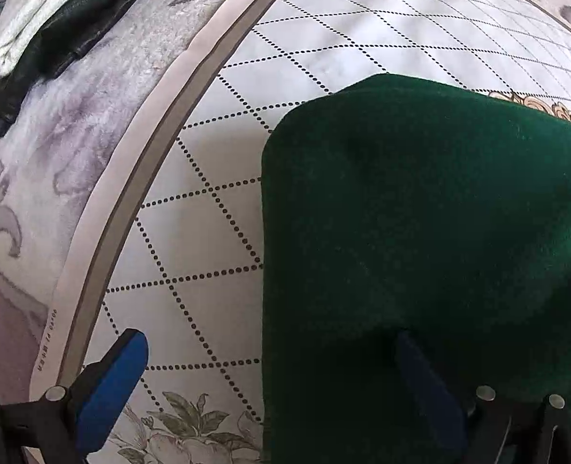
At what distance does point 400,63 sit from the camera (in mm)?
198

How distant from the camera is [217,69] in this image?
0.210m

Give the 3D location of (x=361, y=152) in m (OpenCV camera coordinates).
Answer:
(0.033, -0.034, 0.119)

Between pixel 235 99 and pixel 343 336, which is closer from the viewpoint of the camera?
pixel 343 336

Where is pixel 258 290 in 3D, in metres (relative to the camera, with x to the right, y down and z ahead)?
(-0.015, 0.033, 0.166)

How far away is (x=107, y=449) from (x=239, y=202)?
0.697 feet

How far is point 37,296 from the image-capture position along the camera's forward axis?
0.180 meters

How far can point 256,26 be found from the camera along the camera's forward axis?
0.221m

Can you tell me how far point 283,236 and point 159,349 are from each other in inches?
4.43

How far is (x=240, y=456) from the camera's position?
5.55 inches

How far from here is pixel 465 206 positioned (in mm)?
106

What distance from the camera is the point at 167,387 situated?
0.508 ft

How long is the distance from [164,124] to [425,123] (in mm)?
181

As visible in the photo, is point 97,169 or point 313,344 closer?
point 313,344

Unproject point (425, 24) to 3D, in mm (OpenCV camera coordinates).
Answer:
(140, -204, 210)

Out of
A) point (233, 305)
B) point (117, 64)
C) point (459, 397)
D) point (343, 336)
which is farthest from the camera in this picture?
point (117, 64)

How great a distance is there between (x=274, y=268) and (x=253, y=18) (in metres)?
0.244

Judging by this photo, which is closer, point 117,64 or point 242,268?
point 242,268

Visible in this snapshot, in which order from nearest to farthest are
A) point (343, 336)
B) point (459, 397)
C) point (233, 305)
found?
point (459, 397) < point (343, 336) < point (233, 305)

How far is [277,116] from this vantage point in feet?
0.632

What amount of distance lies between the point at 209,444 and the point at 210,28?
0.342 meters

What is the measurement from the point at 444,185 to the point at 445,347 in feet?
0.218

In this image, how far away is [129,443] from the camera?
0.145m
